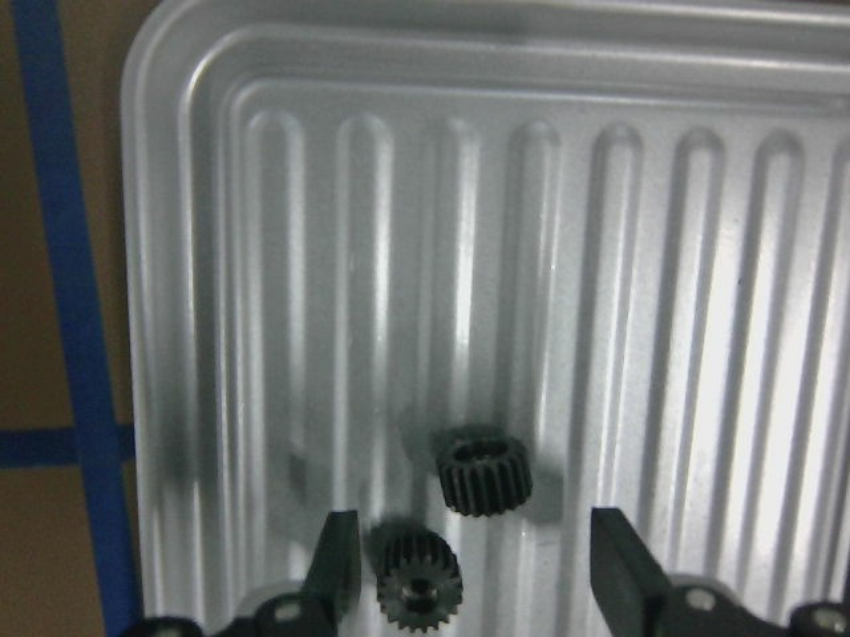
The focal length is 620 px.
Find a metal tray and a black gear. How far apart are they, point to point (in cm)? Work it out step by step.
Metal tray: pixel (559, 226), depth ≈ 15.5 cm
Black gear: pixel (420, 584), depth ≈ 15.8 cm
Gap across the image ≈ 9.8 cm
Depth gap = 15.8 - 15.5 = 0.3 cm
Straight-line distance = √(gap across the image² + depth gap²) = √(9.8² + 0.3²) = 9.8 cm
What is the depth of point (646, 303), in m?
0.160
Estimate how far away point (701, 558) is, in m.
0.174
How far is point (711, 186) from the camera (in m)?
0.156
